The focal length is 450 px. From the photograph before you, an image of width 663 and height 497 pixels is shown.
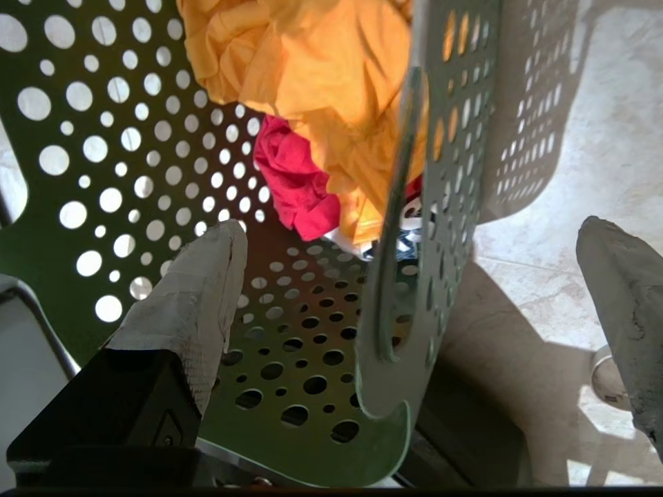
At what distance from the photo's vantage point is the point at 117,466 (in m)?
0.063

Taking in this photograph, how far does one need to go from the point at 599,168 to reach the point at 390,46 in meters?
0.239

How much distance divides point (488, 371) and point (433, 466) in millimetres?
218

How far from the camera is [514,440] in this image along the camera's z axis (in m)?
0.519

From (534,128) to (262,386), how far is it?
34.1 cm

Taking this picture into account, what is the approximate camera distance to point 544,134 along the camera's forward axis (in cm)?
41.6

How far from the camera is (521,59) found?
398 mm

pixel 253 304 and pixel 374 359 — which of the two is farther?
pixel 253 304

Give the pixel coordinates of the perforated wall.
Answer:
(456, 173)

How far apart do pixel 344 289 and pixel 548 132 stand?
0.250 m

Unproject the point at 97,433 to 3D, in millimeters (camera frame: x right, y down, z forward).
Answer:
(-35, 28, 70)

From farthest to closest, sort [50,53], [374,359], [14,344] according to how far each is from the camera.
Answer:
[14,344]
[50,53]
[374,359]

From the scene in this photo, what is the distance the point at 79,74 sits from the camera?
0.314m

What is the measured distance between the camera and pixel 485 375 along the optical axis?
1.855 feet

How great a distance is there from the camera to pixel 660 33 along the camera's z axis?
13.29 inches

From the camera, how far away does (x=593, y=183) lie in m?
0.410

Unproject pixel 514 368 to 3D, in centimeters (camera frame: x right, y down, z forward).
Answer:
(23.0, 15.1, 54.0)
